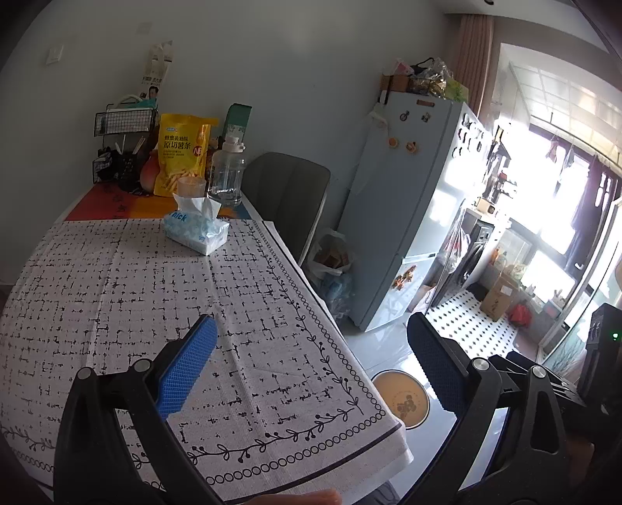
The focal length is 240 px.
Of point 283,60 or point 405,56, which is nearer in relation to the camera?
point 283,60

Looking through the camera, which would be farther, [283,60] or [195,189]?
[283,60]

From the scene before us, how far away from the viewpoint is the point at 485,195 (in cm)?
245.1

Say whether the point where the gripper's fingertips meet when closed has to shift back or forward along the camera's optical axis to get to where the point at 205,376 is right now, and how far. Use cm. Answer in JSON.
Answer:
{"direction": "forward", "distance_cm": 13.3}

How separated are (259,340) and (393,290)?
111.5 cm

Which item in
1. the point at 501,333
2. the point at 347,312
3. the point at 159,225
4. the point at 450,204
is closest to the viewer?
the point at 159,225

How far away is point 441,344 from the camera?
79 millimetres

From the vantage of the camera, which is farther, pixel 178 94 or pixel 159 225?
pixel 178 94

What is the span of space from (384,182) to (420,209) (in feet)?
0.881

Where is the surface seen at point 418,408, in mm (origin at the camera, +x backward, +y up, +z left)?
(-642, -566, -384)

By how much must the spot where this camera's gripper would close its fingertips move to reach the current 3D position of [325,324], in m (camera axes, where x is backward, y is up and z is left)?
(-0.293, -0.104, -0.028)

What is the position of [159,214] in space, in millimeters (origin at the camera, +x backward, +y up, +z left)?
(-588, 99, 435)

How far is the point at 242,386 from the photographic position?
271 millimetres

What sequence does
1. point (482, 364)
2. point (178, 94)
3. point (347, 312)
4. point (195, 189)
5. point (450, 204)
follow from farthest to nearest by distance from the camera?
point (347, 312) > point (450, 204) > point (178, 94) > point (195, 189) > point (482, 364)

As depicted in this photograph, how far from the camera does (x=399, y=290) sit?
1.360 m

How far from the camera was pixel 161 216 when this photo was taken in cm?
58.3

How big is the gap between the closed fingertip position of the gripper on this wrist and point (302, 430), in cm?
21.9

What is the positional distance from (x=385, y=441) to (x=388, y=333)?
1377 mm

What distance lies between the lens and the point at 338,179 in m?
1.388

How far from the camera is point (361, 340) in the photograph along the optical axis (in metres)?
1.384

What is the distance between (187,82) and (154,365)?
1.107 meters

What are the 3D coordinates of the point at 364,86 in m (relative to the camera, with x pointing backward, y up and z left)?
(-1.113, 0.926, -0.312)

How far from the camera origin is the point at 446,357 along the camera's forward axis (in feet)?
0.242

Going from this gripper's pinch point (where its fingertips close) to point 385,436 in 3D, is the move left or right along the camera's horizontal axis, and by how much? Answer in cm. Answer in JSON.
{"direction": "right", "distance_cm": 10.4}

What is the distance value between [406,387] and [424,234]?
0.782 meters

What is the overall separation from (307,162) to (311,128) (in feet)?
0.829

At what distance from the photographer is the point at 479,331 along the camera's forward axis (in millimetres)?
1762
